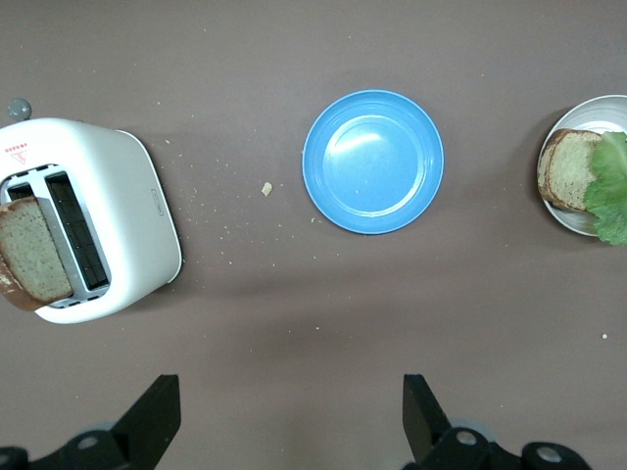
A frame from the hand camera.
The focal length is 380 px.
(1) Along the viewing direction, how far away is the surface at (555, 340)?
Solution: About 0.59 metres.
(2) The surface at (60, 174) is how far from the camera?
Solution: About 0.40 metres.
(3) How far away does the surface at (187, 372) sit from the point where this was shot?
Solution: About 0.60 metres.
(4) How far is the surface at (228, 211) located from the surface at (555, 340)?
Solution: About 0.54 metres.
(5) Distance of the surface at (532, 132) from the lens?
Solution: About 0.55 metres.
